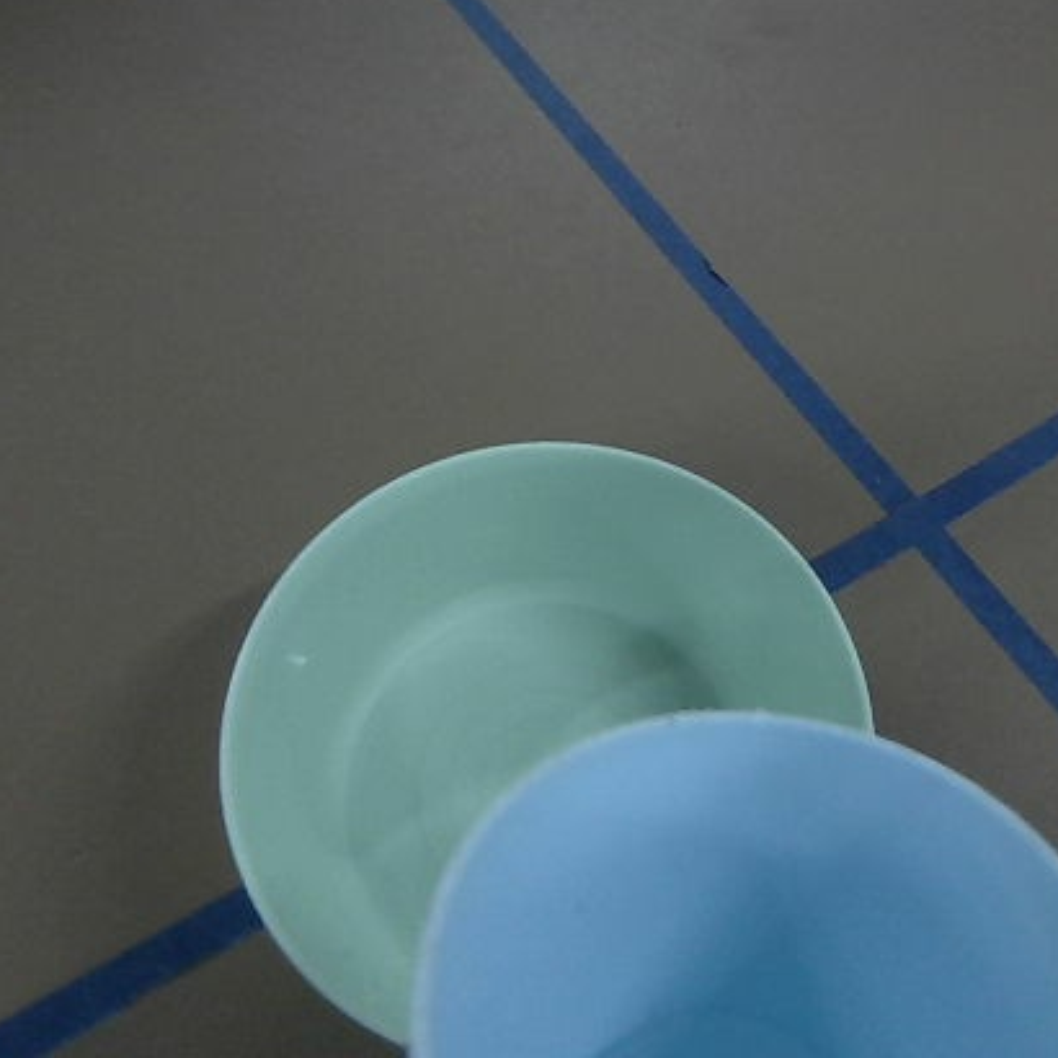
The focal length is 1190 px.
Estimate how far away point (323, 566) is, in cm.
23.9
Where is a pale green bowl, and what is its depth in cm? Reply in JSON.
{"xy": [519, 599], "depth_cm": 27.4}
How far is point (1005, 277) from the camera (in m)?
0.357
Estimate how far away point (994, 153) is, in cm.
38.8
